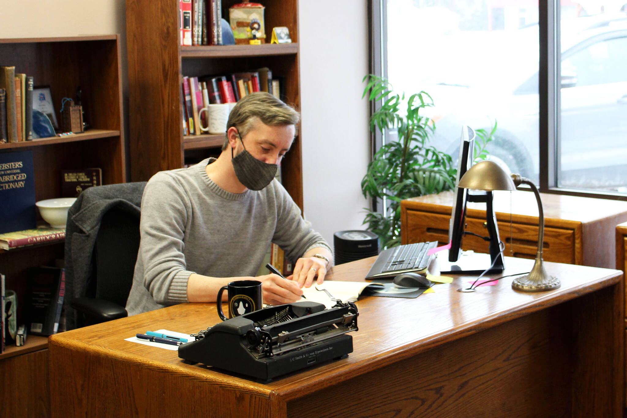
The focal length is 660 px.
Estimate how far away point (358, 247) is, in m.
3.500
